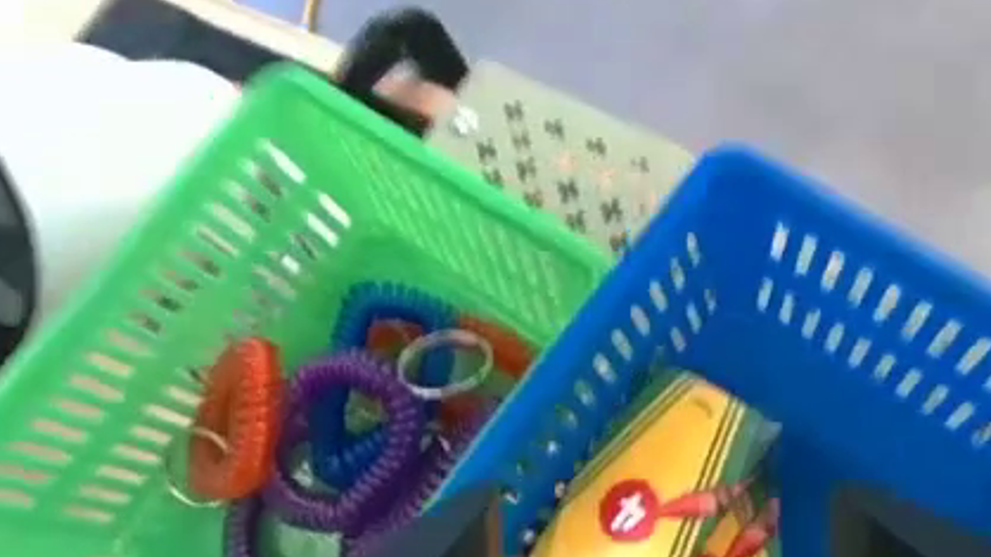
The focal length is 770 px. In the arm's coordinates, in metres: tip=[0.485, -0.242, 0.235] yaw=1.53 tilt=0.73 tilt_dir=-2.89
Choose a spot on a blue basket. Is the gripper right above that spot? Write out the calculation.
Blue basket: pixel (942, 399)
Spot straight below the gripper: (732, 554)
Offset right in the image: about 0.051 m
Offset up in the image: about 0.036 m
Image right, in the arm's axes = (cos(yaw), sin(yaw)) = (cos(1.53), sin(1.53)) = (0.041, 0.999)
Image up, in the arm's axes = (-sin(yaw), cos(yaw)) = (-0.999, 0.041)
Move = offset right * image right + offset up * image up = 0.051 * (0.041, 0.999) + 0.036 * (-0.999, 0.041) = (-0.034, 0.052) m
New position = tip + move = (0.485, -0.242) + (-0.034, 0.052) = (0.451, -0.190) m
Length of the move = sqrt((-0.034)^2 + 0.052^2) = 0.062 m
Lined up (within 0.02 m)? 0.062 >= 0.02, so no
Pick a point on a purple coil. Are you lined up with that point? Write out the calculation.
Purple coil: pixel (352, 370)
Spot straight below the gripper: (732, 554)
Offset right in the image: about -0.092 m
Offset up in the image: about 0.045 m
Image right, in the arm's axes = (cos(yaw), sin(yaw)) = (cos(1.53), sin(1.53)) = (0.041, 0.999)
Image up, in the arm's axes = (-sin(yaw), cos(yaw)) = (-0.999, 0.041)
Move = offset right * image right + offset up * image up = -0.092 * (0.041, 0.999) + 0.045 * (-0.999, 0.041) = (-0.049, -0.090) m
New position = tip + move = (0.485, -0.242) + (-0.049, -0.090) = (0.436, -0.332) m
Length of the move = sqrt((-0.049)^2 + (-0.090)^2) = 0.102 m
Lined up (within 0.02 m)? 0.102 >= 0.02, so no
